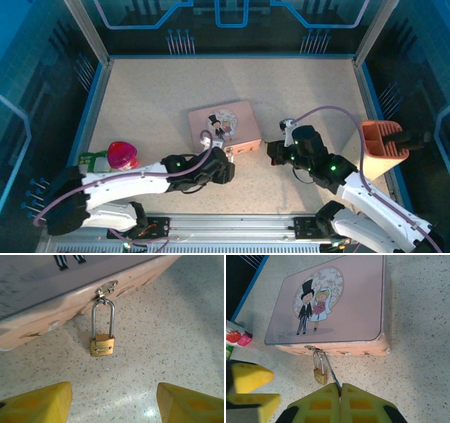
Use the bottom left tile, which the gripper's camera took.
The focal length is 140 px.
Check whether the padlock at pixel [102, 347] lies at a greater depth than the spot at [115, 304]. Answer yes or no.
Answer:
No.
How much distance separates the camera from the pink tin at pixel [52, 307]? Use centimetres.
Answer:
Approximately 10.0 centimetres.
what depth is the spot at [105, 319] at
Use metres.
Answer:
It's 0.192 metres away.
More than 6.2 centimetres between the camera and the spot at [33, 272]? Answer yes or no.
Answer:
Yes.
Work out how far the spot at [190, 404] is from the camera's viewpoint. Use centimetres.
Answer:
Somewhere near 6.8 centimetres.
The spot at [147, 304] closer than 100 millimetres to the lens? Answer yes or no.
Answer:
No.
